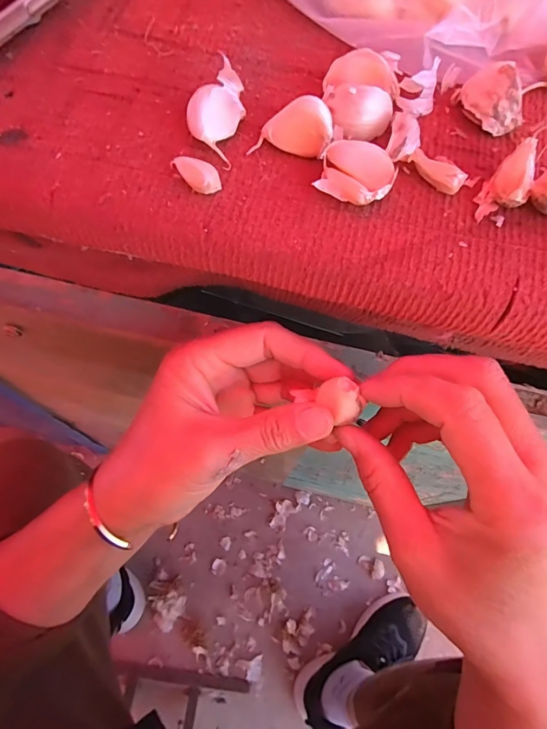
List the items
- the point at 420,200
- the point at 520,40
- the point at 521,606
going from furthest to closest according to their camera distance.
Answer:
the point at 520,40 → the point at 420,200 → the point at 521,606

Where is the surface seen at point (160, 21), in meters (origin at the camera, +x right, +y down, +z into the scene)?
(-0.061, -0.185, 0.223)

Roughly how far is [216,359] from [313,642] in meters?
0.746

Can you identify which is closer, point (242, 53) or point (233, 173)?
point (233, 173)

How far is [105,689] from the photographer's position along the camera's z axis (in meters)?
0.409

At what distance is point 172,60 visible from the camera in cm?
21.3

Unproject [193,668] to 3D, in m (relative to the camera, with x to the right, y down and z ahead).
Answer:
(-0.139, 0.527, 0.714)

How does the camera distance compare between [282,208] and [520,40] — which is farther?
[520,40]

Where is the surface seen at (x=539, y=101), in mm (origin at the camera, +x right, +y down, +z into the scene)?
(137, -136, 213)

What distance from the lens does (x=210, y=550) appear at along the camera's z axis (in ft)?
2.612

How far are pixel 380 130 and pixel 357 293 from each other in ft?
0.260

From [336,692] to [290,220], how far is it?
0.714 metres

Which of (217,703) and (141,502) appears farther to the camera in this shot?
(217,703)

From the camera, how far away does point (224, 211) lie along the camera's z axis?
0.595ft

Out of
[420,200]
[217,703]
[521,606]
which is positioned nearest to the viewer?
[521,606]

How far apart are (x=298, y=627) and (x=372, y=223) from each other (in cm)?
78.3

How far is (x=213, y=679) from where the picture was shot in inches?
28.21

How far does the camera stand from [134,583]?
2.395 feet

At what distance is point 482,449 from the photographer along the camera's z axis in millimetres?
150

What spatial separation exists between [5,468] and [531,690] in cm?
41.6

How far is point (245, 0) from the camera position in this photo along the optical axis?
0.233 meters

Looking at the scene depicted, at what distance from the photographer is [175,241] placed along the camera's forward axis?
184mm

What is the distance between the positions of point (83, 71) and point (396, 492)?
0.256m
